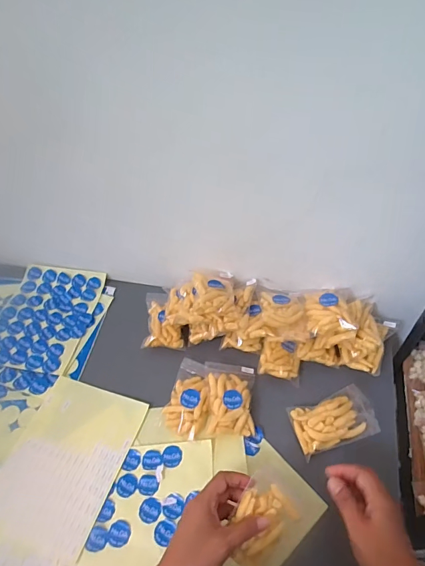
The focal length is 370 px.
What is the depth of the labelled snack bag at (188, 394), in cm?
55.8
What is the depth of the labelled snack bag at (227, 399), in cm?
55.1
